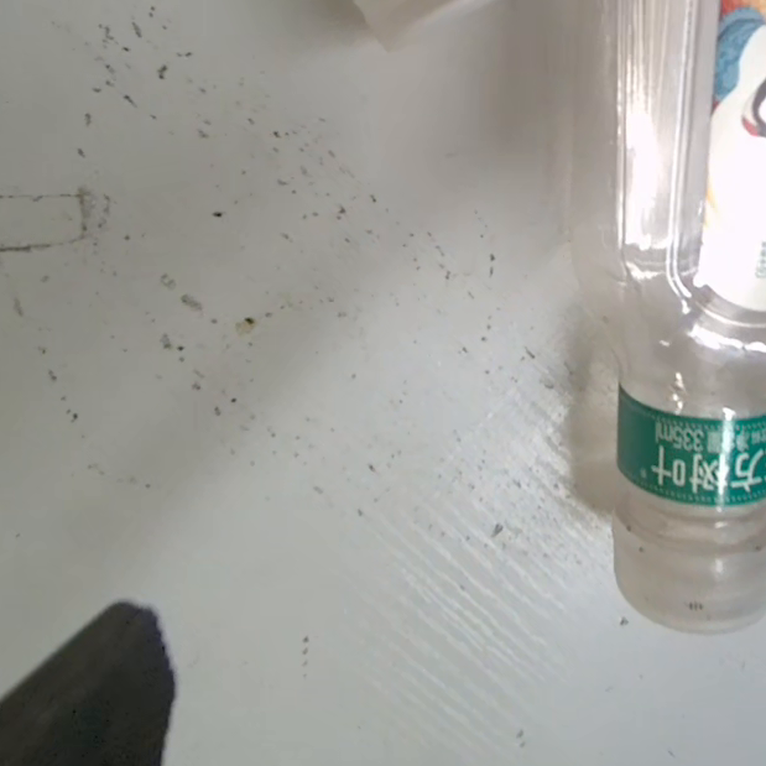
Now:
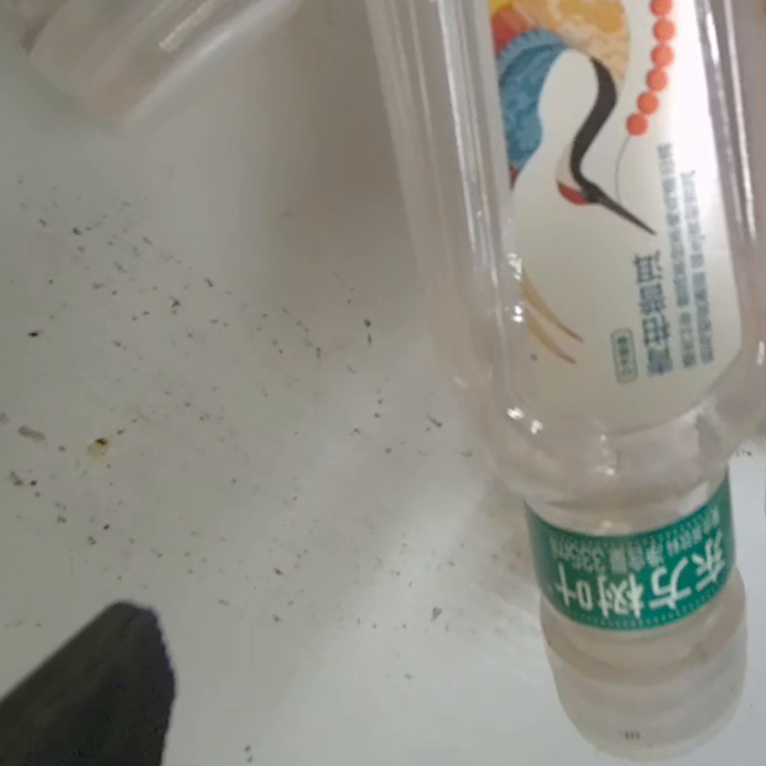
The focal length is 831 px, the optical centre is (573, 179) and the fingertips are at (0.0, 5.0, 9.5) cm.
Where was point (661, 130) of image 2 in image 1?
out of view
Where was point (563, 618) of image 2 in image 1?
[652, 497]
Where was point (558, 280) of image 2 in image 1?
[729, 188]
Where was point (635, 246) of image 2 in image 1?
out of view
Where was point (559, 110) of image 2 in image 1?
[752, 66]
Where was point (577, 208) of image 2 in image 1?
[752, 138]
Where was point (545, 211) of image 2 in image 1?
[731, 135]
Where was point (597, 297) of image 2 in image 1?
[753, 207]
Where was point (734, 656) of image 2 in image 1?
out of view
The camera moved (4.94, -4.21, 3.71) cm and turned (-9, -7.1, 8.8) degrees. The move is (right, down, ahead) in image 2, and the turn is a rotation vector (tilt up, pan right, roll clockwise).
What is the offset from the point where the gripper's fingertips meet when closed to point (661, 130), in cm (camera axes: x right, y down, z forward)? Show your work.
Same point in image 1: out of view, so can't triangulate
Estimated depth: about 11.2 cm
Right of the camera = (x - centre x) * depth / focal length = (661 - 573) * 11.2 / 831 = 1.2 cm
Down from the camera = (y - centre y) * depth / focal length = (130 - 179) * 11.2 / 831 = -0.7 cm
From the fingertips = (right, down, depth) - fingertips = (1.2, -0.7, 11.2) - (0.0, 5.0, 9.5) = (1.2, -5.7, 1.7) cm
Would closing now pinch that exact spot? no
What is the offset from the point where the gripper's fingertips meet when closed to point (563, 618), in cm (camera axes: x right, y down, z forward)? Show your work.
Same point in image 1: (652, 497)
Lens distortion: small
Without the rotation = (652, 497) rotated by (9, 7.1, -8.8) degrees = (789, 337)
Disparity in y = 337 - 618 = -281 px
Pixels from centre = 337 - 179 = 158 px
Depth = (focal length * move down - pixels from centre * move ahead) / disparity = (831 * (-4.21) - 158 * 3.71) / (-281) = (-3498.51 - 586.18) / (-281) = -4084.69 / (-281) = 14.5 cm
Right of the camera: about -0.2 cm
Down from the camera: about 7.2 cm
From the fingertips = (right, down, depth) - fingertips = (-0.2, 7.2, 14.5) - (0.0, 5.0, 9.5) = (-0.2, 2.2, 5.0) cm
Would closing now pinch that exact spot? no
